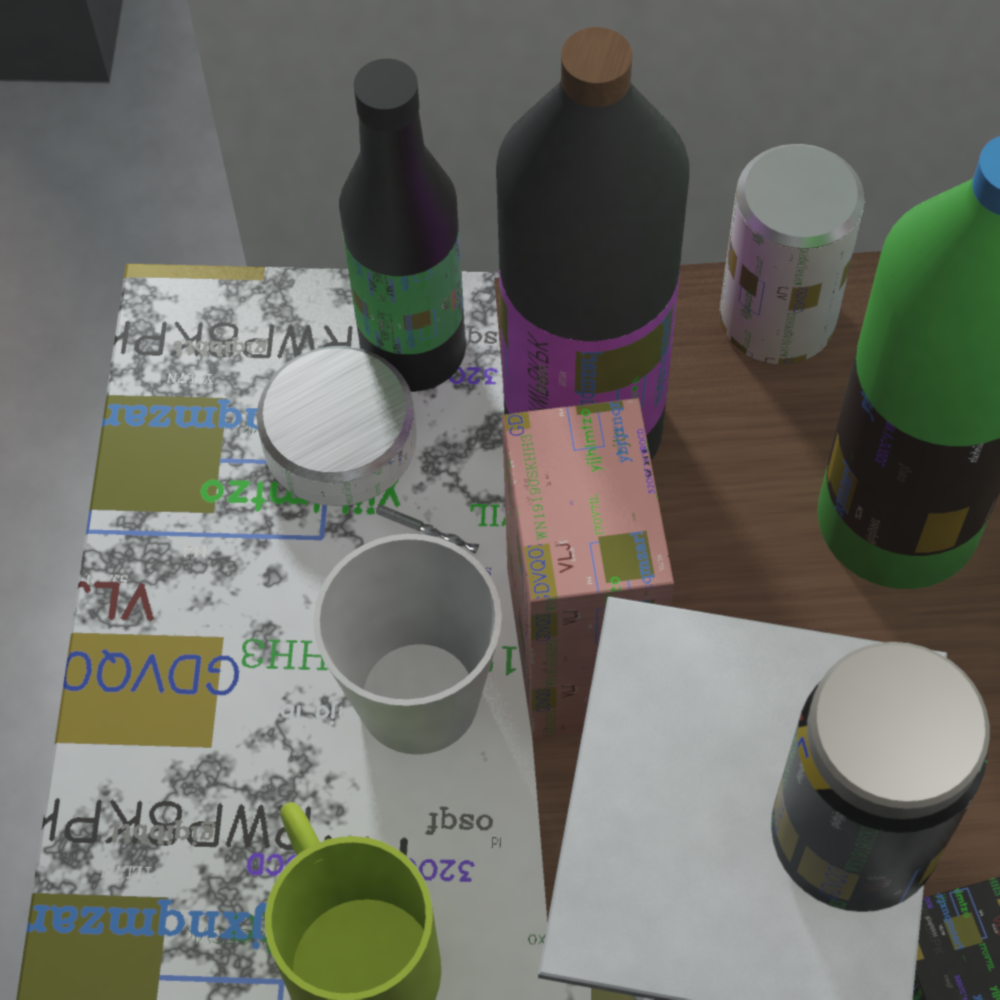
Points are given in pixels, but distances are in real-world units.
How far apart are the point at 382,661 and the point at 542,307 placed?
8.60 inches

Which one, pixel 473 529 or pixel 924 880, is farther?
pixel 473 529

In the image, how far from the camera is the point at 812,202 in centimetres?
106.1

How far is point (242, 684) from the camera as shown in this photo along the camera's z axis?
1075mm

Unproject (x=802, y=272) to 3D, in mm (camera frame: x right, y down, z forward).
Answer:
(157, -118, 1072)

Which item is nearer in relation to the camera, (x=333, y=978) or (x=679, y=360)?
(x=333, y=978)

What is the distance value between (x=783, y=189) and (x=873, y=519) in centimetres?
17.7

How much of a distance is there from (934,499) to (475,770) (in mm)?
267

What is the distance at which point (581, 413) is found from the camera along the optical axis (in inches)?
37.52

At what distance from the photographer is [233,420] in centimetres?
114.9

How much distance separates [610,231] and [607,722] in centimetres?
21.8

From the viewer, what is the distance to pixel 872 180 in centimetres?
156.5

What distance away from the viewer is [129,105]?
233.6 centimetres

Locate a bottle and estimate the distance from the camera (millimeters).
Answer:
[590,239], 915 millimeters

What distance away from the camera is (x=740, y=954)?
2.662ft

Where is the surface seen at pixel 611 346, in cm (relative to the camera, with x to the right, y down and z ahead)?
(5.4, -7.4, 99.1)

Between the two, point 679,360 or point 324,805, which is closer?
point 324,805

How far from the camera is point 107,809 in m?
1.044
